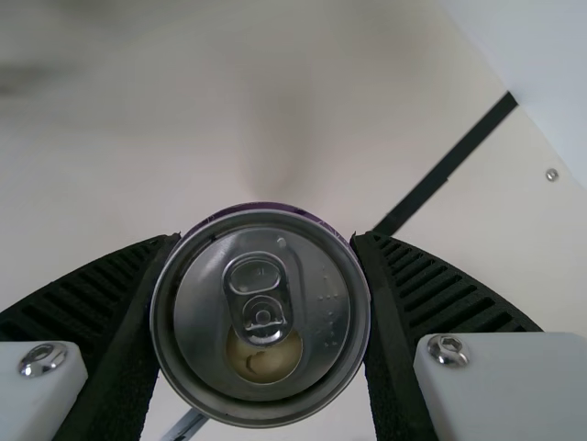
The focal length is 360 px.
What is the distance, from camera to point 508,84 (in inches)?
14.13

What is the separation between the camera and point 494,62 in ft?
1.16

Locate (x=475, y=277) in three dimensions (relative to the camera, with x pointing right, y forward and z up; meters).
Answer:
(0.181, 0.357, -0.057)

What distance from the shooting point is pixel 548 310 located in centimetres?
37.3

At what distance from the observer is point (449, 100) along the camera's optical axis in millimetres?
352

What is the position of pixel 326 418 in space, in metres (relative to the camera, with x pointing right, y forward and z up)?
(0.030, 0.328, -0.181)

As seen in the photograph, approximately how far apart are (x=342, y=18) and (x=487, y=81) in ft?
0.52

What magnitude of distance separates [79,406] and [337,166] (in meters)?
0.29

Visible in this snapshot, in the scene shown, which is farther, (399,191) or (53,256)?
(399,191)

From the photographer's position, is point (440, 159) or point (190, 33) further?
point (440, 159)

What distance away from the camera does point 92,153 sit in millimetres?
293

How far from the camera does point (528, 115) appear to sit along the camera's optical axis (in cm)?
36.8

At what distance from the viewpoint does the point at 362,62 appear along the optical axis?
336 millimetres

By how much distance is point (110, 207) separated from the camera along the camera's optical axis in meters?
0.29

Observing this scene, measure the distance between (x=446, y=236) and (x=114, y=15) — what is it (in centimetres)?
35.6

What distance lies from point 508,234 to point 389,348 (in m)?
0.35

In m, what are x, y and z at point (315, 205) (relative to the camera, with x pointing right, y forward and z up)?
(0.019, 0.326, 0.013)

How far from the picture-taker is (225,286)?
0.09 m

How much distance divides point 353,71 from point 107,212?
0.25 m
